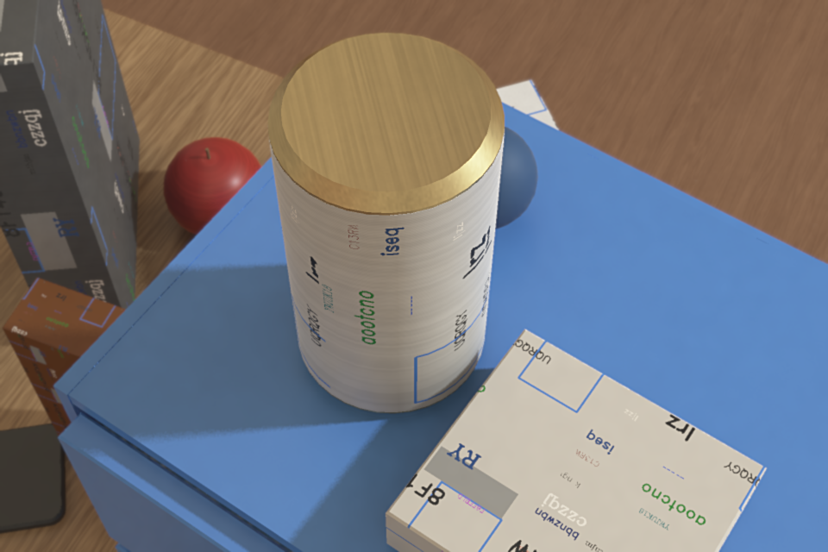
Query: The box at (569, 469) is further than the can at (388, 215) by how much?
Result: about 5.9 cm
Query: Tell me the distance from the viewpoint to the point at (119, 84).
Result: about 95.1 cm
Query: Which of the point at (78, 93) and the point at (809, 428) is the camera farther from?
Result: the point at (78, 93)
